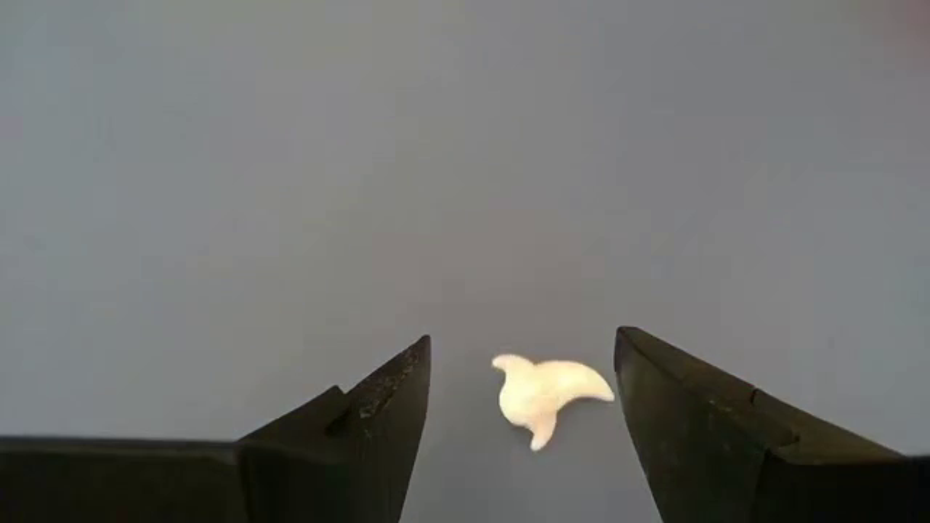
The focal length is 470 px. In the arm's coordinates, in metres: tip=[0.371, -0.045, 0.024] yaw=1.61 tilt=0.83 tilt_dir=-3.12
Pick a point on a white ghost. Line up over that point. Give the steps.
White ghost: pixel (548, 395)
Spot straight below the gripper: (504, 373)
Gap right in the image ≈ 0.012 m
Gap up in the image ≈ -0.006 m
Image right, in the arm's axes = (cos(yaw), sin(yaw)) = (cos(1.61), sin(1.61)) = (-0.039, 0.999)
Image up, in the arm's axes = (-sin(yaw), cos(yaw)) = (-0.999, -0.039)
Move = gap right * image right + gap up * image up = 0.012 * (-0.039, 0.999) + (-0.006) * (-0.999, -0.039) = (0.006, 0.012) m
Goal = tip + move = (0.371, -0.045) + (0.006, 0.012) = (0.377, -0.033) m
Length of the move = sqrt(0.006^2 + 0.012^2) = 0.013 m
Already lined up (within 0.02 m)? 0.013 < 0.02, so yes
